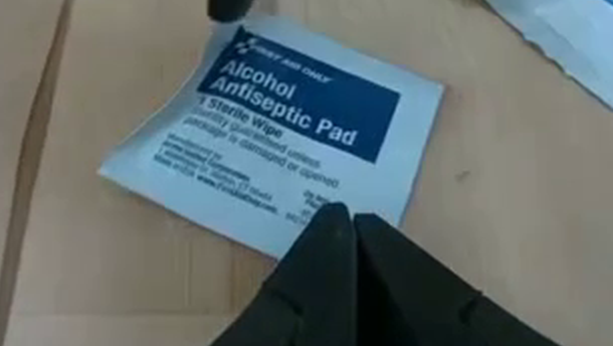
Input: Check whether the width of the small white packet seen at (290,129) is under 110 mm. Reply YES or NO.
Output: YES.
